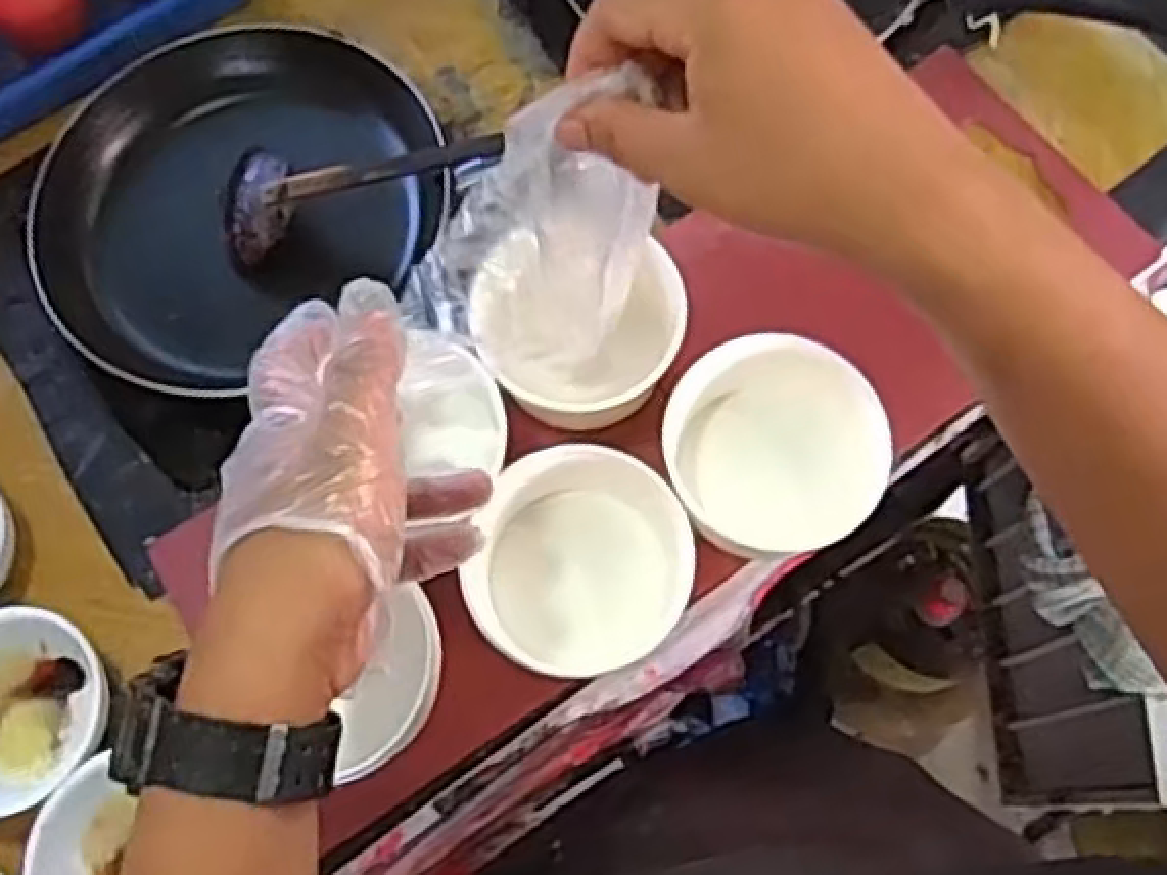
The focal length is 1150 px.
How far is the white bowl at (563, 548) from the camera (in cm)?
56.4
